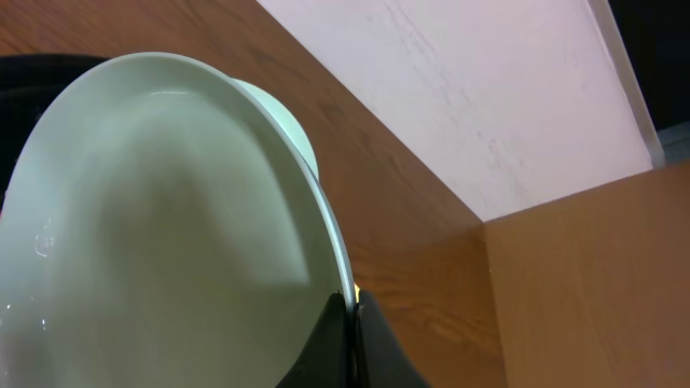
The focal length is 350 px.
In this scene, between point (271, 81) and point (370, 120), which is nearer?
point (271, 81)

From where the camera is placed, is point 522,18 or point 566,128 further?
point 566,128

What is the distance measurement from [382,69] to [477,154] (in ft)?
0.932

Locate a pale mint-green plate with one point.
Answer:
(162,237)

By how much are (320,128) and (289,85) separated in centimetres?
7.7

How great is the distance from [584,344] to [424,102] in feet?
1.711

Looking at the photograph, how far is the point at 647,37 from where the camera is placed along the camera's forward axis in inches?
23.04

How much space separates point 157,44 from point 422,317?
1.655 feet

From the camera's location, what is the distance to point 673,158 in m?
0.703

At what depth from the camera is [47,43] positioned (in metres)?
0.289

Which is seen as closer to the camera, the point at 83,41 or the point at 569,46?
the point at 83,41

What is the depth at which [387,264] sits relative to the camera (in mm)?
526

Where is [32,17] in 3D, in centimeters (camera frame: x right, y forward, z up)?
(-25.6, 28.8, 14.5)

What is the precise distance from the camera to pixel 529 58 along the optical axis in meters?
0.556

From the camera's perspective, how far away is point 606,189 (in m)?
0.752

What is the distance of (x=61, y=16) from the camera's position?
30.5 centimetres

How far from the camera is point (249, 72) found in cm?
45.8

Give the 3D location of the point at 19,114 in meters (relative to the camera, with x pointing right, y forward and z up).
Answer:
(-0.233, 0.251, 0.056)
